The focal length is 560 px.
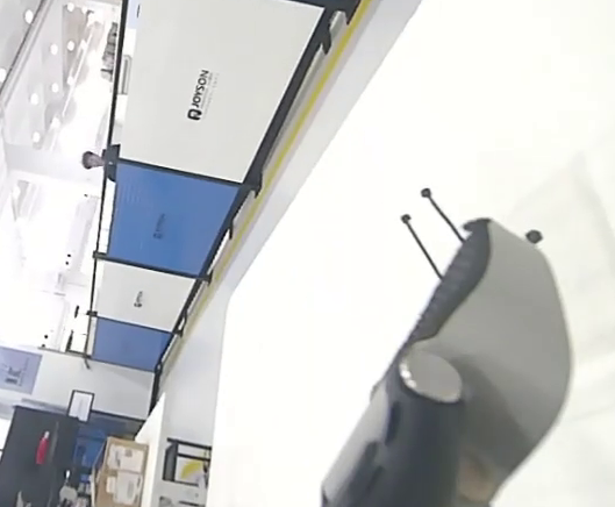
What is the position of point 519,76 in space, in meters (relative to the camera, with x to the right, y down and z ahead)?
(0.118, -0.107, 0.355)

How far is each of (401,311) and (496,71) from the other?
171 millimetres

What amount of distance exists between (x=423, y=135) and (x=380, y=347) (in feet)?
0.545

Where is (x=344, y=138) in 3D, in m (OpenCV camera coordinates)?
(0.035, -0.125, 0.590)

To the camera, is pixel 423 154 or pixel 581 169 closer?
pixel 581 169

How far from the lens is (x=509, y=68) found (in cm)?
36.5

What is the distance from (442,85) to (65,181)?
7.145 m

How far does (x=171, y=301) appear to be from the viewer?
4794 millimetres

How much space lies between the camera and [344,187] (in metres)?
0.566

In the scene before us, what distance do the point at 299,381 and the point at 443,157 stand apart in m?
0.275

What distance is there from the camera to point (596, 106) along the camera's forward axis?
0.972 feet

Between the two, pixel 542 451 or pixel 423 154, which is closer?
pixel 542 451

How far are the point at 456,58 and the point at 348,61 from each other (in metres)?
2.190

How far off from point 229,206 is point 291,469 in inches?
130.61

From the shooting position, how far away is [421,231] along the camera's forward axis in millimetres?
422

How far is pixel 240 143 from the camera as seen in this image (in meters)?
3.296

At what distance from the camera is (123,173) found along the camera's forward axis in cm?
337.6

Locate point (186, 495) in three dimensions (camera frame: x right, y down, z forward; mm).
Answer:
(-407, 818, 1769)

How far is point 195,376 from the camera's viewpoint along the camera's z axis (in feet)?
13.896

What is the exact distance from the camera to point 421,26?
1.558 feet
